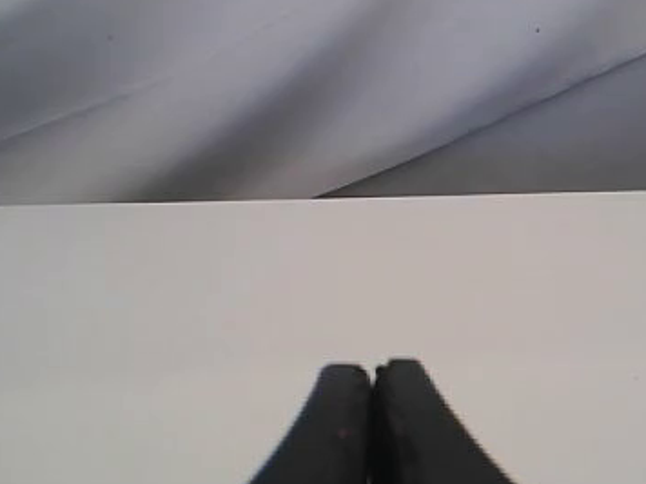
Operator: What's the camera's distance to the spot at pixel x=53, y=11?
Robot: Approximately 92.1 cm.
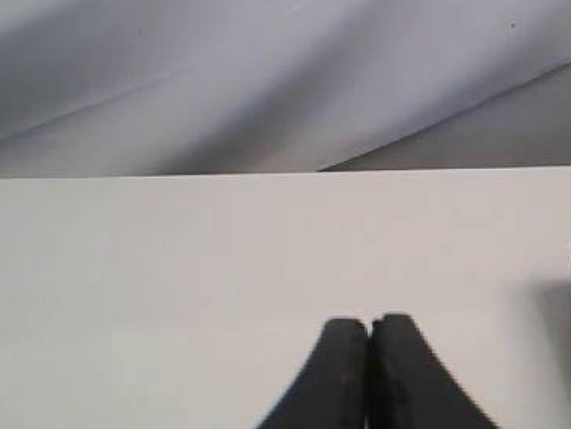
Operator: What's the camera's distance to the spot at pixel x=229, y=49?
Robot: Approximately 93.7 cm.
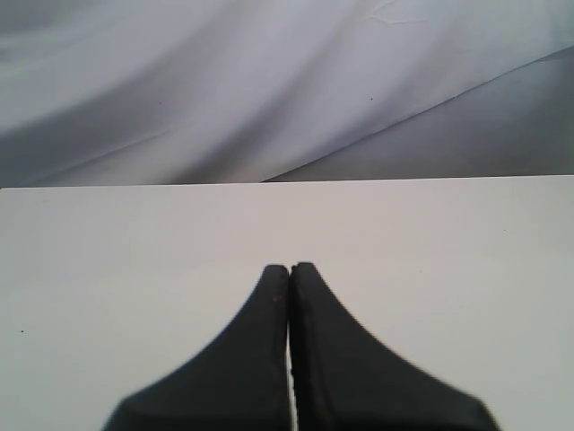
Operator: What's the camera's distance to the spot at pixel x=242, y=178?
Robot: Approximately 99.5 cm.
